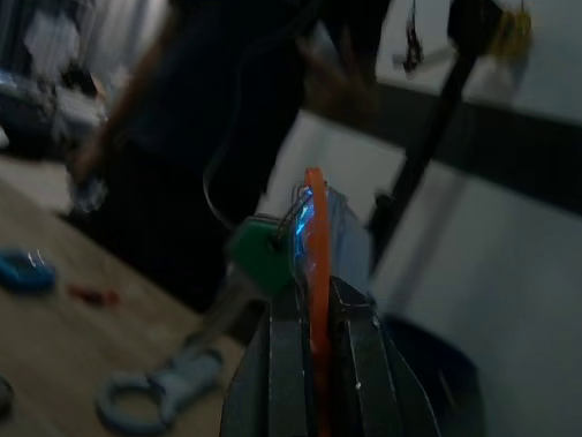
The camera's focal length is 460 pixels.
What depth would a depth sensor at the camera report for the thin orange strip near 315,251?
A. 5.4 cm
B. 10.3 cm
B
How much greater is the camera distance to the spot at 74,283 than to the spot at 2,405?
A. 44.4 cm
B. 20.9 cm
B
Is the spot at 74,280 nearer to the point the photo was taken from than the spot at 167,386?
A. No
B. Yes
A
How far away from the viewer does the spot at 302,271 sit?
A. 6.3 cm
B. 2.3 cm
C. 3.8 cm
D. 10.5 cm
D
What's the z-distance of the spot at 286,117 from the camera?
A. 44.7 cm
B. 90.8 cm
B
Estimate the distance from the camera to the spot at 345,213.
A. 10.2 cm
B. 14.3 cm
B
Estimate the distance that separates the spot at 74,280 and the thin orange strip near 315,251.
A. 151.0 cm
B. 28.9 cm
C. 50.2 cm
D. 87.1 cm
C
